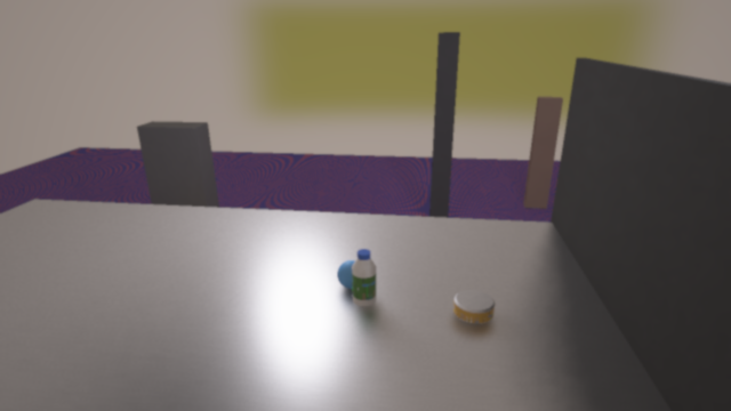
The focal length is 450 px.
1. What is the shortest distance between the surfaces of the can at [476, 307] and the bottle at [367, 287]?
6.8 inches
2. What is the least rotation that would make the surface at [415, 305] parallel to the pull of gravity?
90°
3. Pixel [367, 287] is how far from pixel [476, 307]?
9.3 inches
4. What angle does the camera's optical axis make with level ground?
21°
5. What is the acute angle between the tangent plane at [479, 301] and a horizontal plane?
0°
